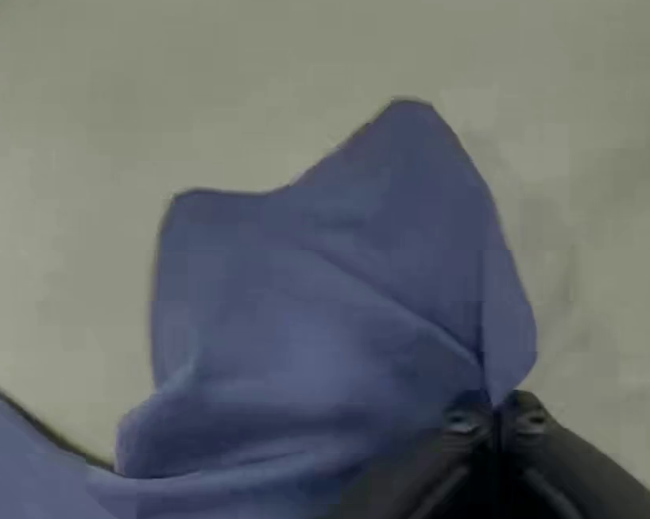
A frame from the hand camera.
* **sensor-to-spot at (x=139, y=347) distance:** 173 mm
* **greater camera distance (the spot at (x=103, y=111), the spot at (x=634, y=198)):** the spot at (x=103, y=111)
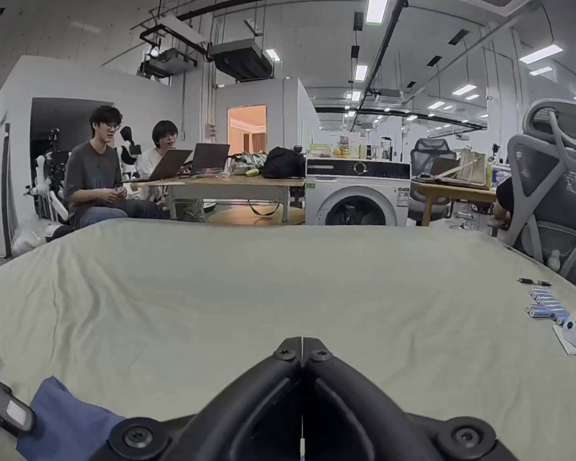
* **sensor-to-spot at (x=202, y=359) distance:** 285 mm
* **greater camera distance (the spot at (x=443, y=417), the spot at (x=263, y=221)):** the spot at (x=263, y=221)
